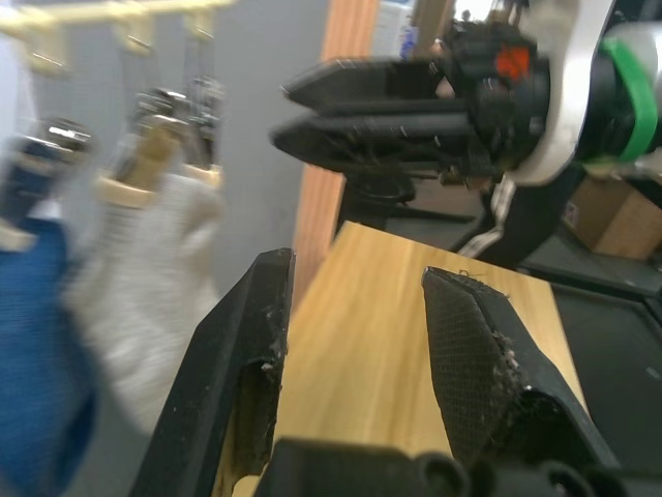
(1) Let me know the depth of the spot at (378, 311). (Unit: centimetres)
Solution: About 44.7 centimetres
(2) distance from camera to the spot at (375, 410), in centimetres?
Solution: About 33.9 centimetres
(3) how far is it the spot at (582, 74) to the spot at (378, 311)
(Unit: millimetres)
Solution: About 333 millimetres
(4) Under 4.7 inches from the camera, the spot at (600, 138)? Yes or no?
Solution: No
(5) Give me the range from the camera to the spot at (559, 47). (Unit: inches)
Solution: About 5.8 inches
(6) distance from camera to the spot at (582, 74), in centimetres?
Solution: About 14.3 centimetres
